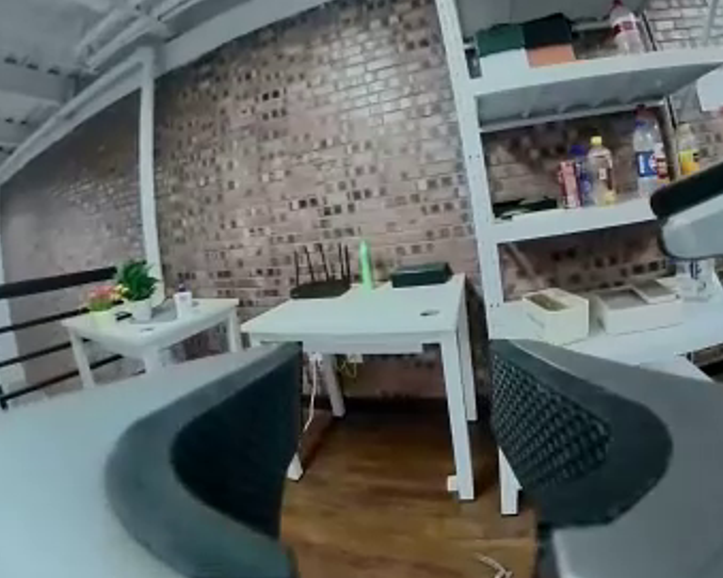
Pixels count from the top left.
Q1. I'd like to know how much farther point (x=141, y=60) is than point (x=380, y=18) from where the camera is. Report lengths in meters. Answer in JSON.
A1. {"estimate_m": 0.48}

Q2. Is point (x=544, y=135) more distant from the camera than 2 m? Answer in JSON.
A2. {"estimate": false}

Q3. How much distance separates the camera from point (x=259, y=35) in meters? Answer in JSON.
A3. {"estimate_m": 1.52}

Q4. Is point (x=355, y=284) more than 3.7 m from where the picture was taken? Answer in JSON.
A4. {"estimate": false}

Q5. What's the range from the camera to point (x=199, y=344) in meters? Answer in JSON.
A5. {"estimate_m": 2.26}

